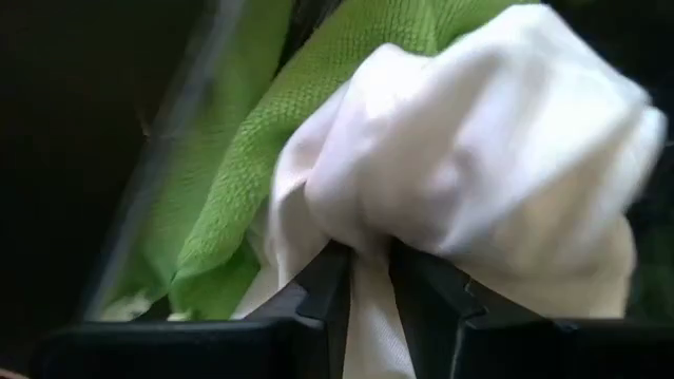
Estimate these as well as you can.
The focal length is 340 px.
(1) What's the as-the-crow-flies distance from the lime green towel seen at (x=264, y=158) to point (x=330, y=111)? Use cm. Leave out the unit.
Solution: 2.7
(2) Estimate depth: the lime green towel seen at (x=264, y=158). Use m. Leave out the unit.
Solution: 0.111
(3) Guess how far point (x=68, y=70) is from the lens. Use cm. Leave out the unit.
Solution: 12.4
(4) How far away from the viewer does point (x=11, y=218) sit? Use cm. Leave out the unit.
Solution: 14.3
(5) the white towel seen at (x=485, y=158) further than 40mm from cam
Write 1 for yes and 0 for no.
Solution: 1
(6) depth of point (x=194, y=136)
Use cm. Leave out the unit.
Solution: 12.9
